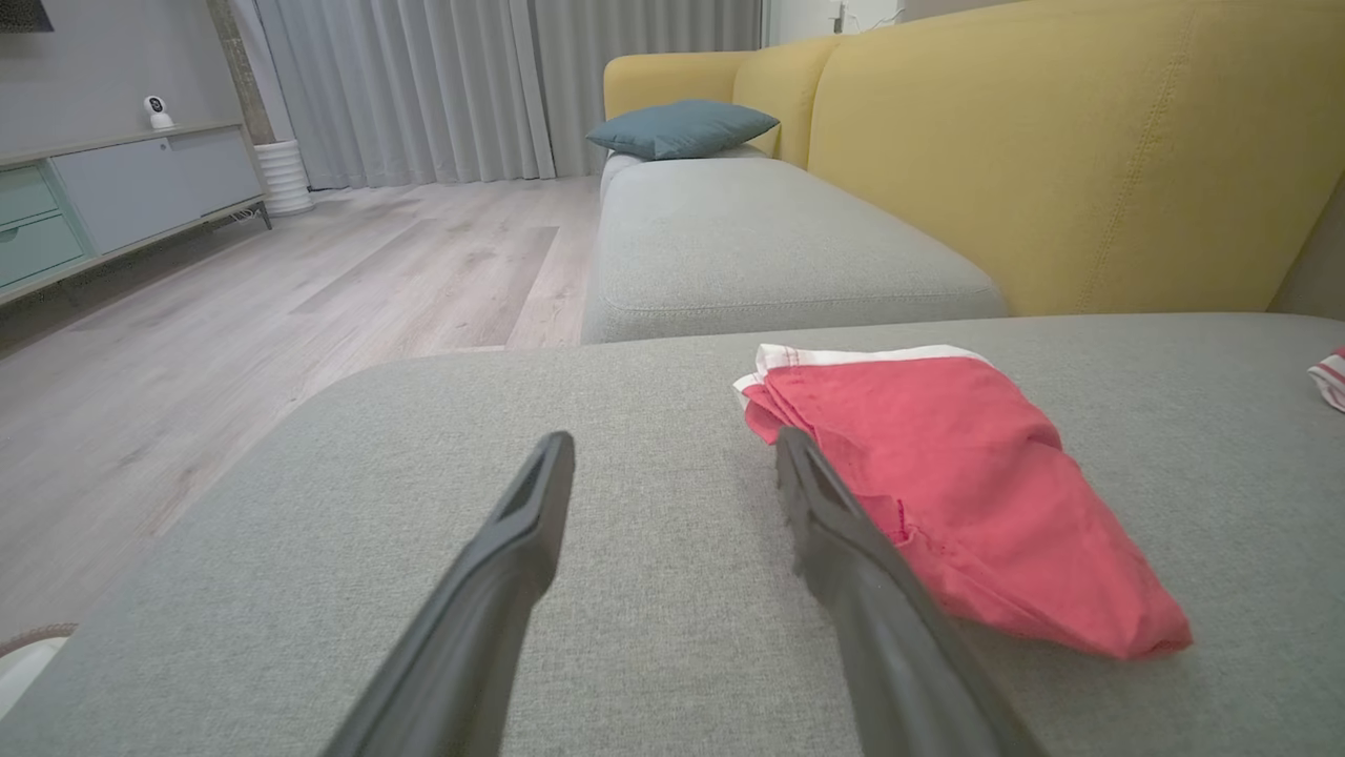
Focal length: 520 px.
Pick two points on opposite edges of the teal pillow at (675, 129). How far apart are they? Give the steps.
Physical size ≈ 65.7 cm
Endpoints: (587, 135), (778, 123)
Apparent size = √((778 − 587)² + (135 − 123)²) = 191 px
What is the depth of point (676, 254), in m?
0.714
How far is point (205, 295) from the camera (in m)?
1.718
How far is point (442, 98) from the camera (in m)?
3.215
